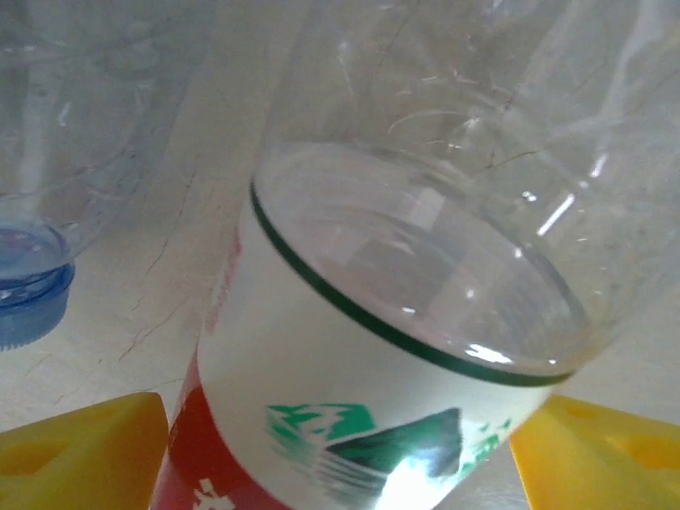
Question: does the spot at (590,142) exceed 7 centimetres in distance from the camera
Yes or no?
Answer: yes

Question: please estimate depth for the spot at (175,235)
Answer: 12 centimetres

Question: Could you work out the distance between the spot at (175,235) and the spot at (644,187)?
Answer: 12 centimetres

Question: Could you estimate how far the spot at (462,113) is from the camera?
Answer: 9 centimetres

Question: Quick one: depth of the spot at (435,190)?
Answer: 10 centimetres

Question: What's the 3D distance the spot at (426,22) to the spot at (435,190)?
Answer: 4 centimetres

